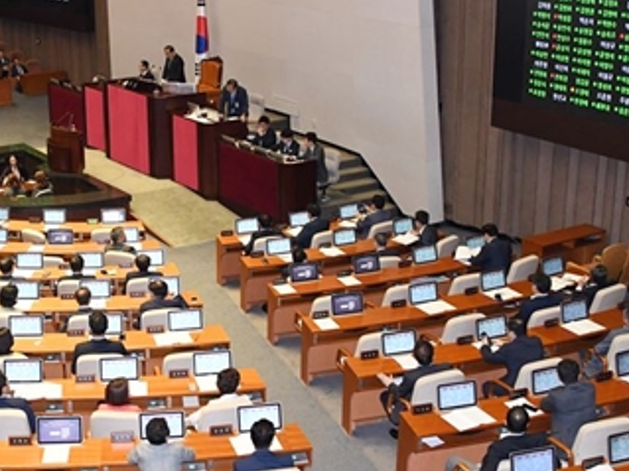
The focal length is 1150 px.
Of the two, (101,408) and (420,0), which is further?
(420,0)

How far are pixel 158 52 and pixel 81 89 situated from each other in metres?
2.46

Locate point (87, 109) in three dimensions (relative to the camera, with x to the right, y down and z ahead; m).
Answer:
(-4.18, -2.33, 20.99)

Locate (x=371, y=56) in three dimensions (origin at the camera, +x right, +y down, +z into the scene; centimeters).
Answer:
(87, -275, 1778)

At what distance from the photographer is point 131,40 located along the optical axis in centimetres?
2386

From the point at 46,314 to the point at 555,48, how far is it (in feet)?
23.9

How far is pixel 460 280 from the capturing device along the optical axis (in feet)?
41.5

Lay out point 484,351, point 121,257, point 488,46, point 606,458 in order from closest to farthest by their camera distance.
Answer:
point 606,458
point 484,351
point 121,257
point 488,46

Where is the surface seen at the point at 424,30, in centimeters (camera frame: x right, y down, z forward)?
(157, -294, 1670)

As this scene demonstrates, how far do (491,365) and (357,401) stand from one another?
4.23 feet

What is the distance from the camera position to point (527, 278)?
1346 centimetres

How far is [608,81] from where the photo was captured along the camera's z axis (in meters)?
14.3

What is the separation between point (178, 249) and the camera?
16594mm

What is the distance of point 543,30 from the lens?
1505cm

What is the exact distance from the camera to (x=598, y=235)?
1536cm

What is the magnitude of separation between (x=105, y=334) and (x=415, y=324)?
326 centimetres

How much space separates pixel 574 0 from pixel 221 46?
8472 millimetres

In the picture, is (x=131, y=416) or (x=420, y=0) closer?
(x=131, y=416)

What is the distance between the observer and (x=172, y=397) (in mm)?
10067

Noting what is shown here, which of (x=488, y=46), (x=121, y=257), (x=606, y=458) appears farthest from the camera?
(x=488, y=46)

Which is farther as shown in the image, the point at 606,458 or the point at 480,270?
the point at 480,270

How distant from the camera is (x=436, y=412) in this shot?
32.0 ft

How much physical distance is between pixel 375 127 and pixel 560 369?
8.73 m
